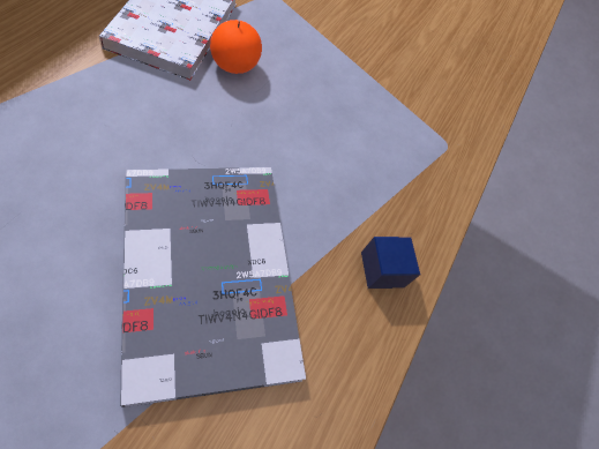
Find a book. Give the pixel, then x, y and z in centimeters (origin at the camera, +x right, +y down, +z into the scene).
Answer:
(170,21), at (-18.1, -28.3, 59.5)

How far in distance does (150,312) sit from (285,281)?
0.137 m

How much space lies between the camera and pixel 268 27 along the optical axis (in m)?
0.666

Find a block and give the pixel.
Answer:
[390, 262]

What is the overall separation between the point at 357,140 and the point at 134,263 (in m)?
0.331

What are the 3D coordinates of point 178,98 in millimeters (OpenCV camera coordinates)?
(-159, -165, 563)

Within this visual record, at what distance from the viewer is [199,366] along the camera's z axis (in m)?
0.405

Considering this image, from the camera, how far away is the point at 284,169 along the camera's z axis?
0.548 meters

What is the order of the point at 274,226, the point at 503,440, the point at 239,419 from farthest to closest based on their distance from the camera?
1. the point at 503,440
2. the point at 274,226
3. the point at 239,419

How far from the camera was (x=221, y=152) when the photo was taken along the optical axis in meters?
0.538

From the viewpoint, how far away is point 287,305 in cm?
45.0

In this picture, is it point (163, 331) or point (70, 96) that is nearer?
point (163, 331)

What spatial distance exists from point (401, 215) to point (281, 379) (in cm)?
25.4

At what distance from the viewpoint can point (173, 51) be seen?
570mm

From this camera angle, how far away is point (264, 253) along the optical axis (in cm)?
47.1

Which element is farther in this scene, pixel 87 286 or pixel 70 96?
pixel 70 96

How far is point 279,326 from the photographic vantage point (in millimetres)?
439

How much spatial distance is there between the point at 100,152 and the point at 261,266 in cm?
23.3

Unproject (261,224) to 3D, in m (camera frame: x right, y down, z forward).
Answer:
(-0.043, 0.000, 0.486)
